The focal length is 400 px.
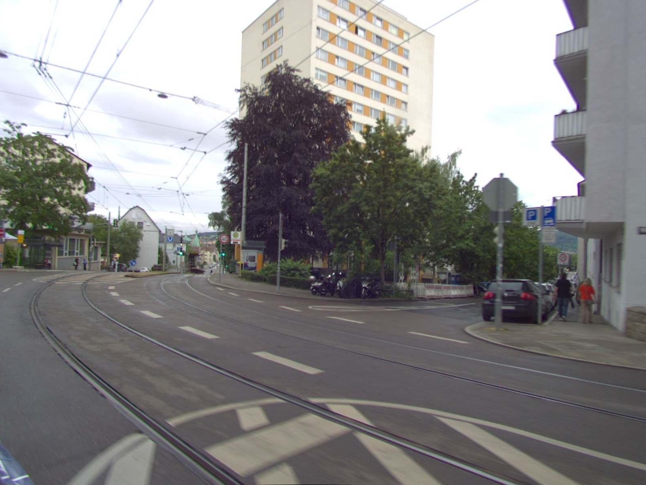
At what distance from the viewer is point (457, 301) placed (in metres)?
22.0

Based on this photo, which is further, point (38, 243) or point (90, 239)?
point (90, 239)

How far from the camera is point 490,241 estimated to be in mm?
35802

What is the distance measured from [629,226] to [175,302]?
12.8m

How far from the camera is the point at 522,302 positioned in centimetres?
1346

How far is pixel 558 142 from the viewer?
14.4 m

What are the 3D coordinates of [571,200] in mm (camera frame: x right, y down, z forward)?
(8347, -1386, 13890)

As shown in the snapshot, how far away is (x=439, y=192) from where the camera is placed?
22809 millimetres

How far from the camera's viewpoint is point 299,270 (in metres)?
27.6

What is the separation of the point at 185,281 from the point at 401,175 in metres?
13.6

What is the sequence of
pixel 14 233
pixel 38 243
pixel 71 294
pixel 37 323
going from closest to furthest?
pixel 37 323
pixel 71 294
pixel 14 233
pixel 38 243

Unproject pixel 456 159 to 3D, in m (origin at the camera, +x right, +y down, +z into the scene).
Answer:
(17.57, -10.58, 53.81)

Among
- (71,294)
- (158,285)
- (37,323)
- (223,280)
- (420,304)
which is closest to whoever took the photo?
(37,323)

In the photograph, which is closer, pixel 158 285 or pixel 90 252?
pixel 158 285

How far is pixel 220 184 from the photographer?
4593 centimetres

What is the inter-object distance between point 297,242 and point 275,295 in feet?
54.9

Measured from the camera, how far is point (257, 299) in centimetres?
1582

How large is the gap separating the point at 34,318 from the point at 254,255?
27.0 m

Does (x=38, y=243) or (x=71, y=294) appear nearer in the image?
(x=71, y=294)

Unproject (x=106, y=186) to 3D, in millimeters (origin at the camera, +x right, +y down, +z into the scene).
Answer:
(-18463, -4639, 33647)

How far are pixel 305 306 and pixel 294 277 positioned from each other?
39.8 ft

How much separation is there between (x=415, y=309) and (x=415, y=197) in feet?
23.7

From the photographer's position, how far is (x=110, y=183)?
33.6 m
